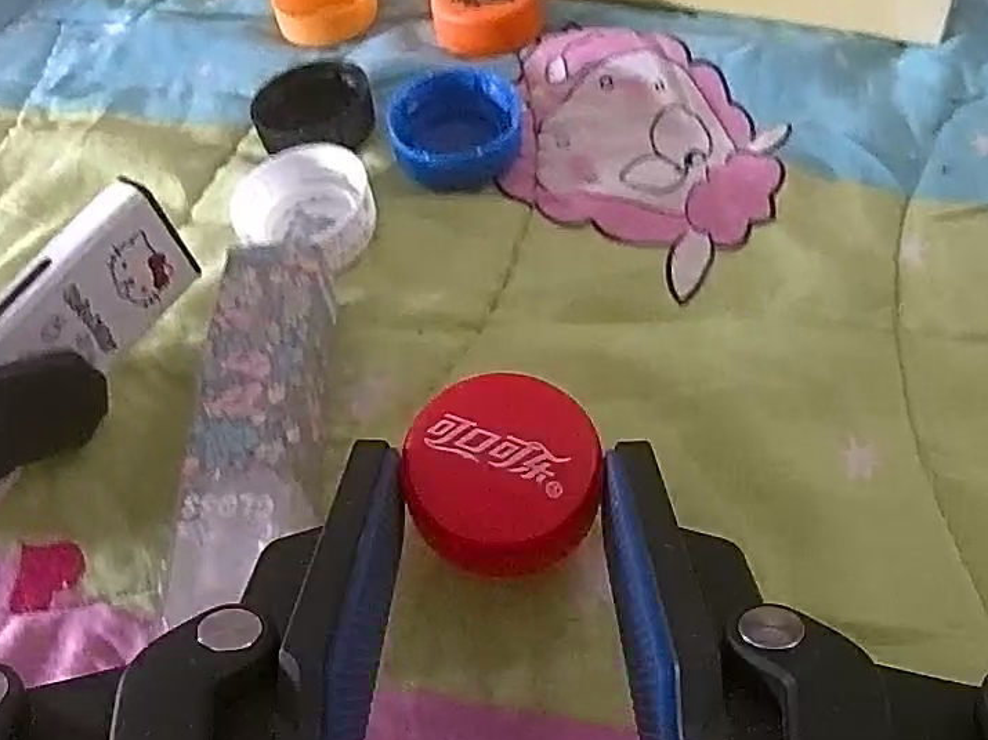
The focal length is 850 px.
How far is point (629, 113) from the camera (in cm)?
20.5
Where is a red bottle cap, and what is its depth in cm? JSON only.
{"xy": [505, 489], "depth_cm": 11.7}
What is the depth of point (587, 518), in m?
0.118
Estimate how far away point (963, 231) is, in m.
0.174
